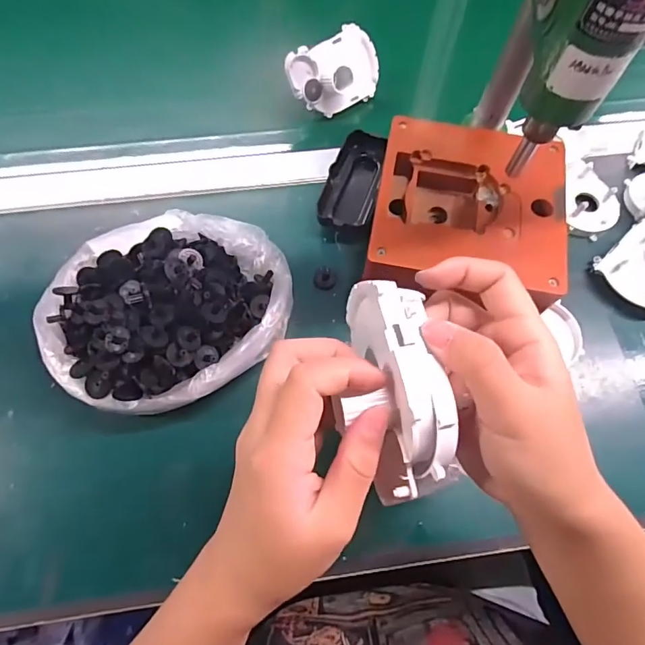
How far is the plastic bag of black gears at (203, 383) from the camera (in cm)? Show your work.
Edge pixels: (33, 312), (291, 312)
True size ≈ 21.3 cm
Size in pixels = 291 - 33 = 258 px
Focal length ≈ 450 px
Depth = focal length * true size / size in pixels = 450 * 21.3 / 258 = 37.2 cm
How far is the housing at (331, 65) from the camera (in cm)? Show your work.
Edge pixels: (293, 94), (376, 51)
True size ≈ 9.7 cm
Size in pixels = sqrt((376 - 293)^2 + (94 - 51)^2) = 93 px
Depth = focal length * true size / size in pixels = 450 * 9.7 / 93 = 46.9 cm
